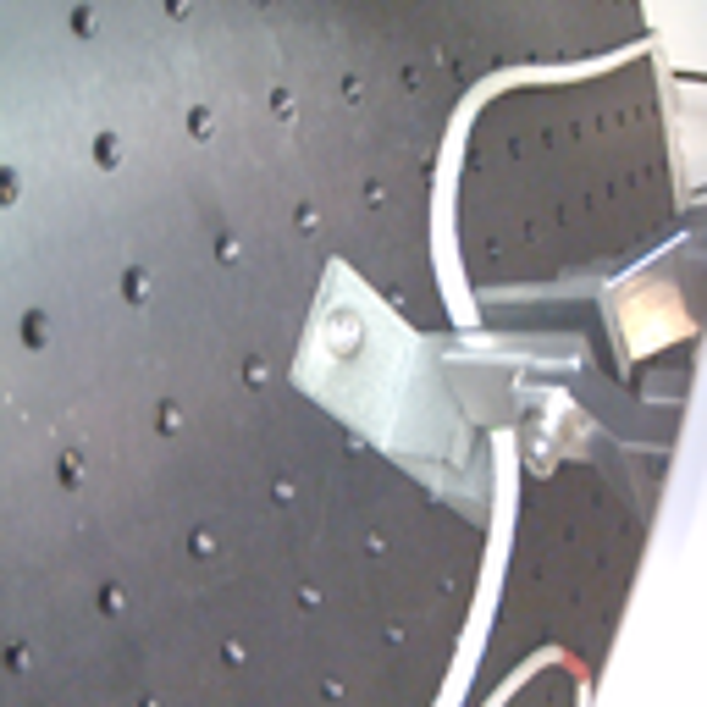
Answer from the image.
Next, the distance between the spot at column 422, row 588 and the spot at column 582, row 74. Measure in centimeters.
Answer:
Somewhere around 17.4 cm.
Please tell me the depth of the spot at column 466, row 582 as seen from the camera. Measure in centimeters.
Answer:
The spot at column 466, row 582 sits about 19.4 cm away.
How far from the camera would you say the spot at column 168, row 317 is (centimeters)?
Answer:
13.4 cm from the camera.
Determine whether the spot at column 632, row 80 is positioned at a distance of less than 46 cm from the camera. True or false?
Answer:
true
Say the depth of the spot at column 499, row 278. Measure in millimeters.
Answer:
Close to 205 mm.
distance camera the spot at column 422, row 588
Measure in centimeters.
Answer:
18.2 cm, roughly.
